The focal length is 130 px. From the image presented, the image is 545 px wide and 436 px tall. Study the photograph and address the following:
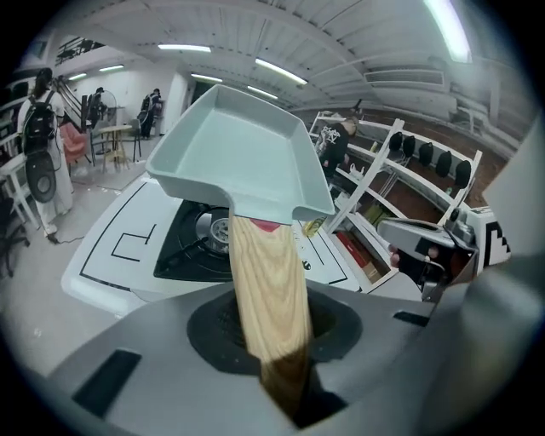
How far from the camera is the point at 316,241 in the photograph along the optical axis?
48.8 centimetres

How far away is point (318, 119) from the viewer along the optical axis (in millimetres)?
2446

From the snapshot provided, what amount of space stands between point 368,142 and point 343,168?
0.843m

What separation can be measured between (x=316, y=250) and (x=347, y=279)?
0.489ft

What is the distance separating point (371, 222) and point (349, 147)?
3.874 feet

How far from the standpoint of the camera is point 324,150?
1.291 m

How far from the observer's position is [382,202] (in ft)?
3.952

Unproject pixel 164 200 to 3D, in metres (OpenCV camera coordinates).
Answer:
(-0.344, -0.052, 0.349)

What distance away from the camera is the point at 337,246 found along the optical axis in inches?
67.24

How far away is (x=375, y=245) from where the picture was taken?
119.6 centimetres

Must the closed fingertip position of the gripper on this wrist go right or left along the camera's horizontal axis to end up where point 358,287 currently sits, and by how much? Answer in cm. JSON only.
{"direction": "right", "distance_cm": 29.8}

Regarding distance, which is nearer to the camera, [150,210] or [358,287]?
[150,210]

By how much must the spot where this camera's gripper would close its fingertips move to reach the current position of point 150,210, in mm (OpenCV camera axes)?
(-359, -70, 186)

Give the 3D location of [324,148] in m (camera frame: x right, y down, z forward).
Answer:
(0.601, -0.765, 1.291)

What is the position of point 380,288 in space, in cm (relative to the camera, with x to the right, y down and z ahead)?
(121.3, 79.8, 105.8)

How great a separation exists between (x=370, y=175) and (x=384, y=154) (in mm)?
320

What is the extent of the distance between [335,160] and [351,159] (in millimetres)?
1280

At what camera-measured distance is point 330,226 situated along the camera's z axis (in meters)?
1.842

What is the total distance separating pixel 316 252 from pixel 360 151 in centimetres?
182.6

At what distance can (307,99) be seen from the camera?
3605 mm

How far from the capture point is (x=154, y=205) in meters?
0.315
